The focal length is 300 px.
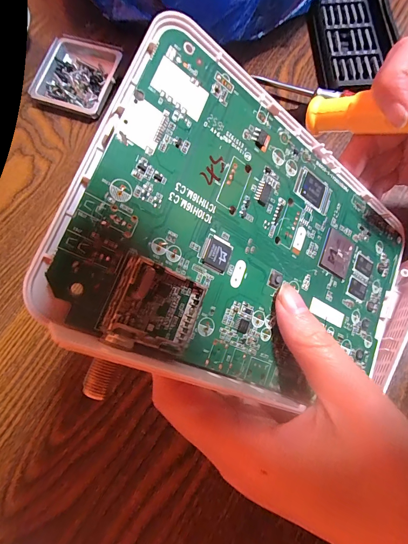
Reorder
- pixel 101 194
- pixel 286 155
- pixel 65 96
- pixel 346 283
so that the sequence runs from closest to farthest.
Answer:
1. pixel 101 194
2. pixel 286 155
3. pixel 346 283
4. pixel 65 96

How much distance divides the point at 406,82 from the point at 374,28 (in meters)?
0.206

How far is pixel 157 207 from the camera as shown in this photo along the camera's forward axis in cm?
10.2

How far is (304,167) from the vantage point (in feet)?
0.450

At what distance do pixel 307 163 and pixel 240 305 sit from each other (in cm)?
7.3

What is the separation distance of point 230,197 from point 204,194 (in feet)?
0.039

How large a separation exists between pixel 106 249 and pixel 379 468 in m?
0.115

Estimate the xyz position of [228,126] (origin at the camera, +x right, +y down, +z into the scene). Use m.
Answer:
(0.009, -0.056, 0.116)

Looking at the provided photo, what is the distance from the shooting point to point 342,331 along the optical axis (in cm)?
15.3

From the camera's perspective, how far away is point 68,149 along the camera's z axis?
264mm

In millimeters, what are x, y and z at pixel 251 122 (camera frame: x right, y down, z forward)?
(19, -60, 122)

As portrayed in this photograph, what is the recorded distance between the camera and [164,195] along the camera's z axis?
0.103 metres

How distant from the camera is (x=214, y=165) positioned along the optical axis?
11.3 centimetres

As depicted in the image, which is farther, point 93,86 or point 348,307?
point 93,86

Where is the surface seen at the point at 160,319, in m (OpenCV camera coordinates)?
(-0.014, 0.015, 0.098)

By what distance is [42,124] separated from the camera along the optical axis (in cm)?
27.2

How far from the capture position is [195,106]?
0.356ft

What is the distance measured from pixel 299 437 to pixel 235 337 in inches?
1.57

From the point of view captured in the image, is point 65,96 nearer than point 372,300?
No

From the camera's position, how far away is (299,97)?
0.878ft

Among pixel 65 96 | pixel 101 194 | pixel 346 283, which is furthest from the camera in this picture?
pixel 65 96

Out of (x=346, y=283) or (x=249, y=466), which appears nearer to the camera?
(x=249, y=466)
